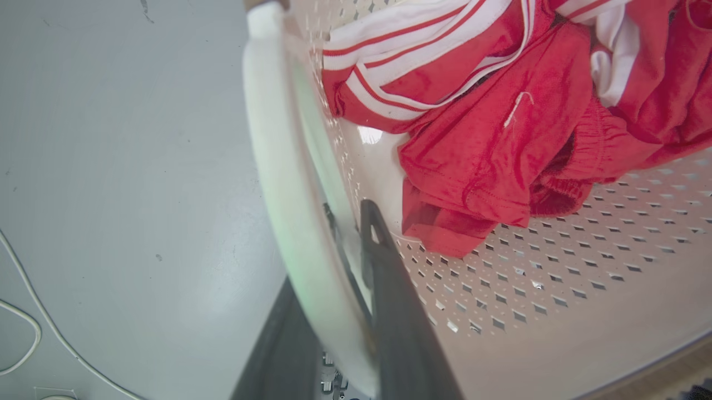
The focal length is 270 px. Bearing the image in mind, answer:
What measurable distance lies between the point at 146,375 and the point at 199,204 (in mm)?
378

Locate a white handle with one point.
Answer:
(272, 167)

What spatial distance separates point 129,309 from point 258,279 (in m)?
0.24

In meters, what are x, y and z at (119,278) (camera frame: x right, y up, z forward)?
(-0.418, -0.153, 0.464)

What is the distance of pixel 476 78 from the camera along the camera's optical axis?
0.24m

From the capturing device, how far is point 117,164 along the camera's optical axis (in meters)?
0.43

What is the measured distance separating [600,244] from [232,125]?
484 millimetres

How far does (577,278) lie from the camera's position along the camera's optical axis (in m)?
0.22

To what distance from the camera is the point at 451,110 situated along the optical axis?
0.812 ft

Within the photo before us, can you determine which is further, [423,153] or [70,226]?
[70,226]

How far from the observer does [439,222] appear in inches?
9.81

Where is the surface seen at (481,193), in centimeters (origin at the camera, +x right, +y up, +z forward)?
(11.0, -0.1, 23.7)

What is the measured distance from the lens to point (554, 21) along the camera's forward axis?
22.8 cm

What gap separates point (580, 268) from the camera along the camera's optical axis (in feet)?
0.73

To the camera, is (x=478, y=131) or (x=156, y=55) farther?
(x=156, y=55)

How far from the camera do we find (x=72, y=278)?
17.78 inches

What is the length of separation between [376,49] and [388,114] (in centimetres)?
5.5
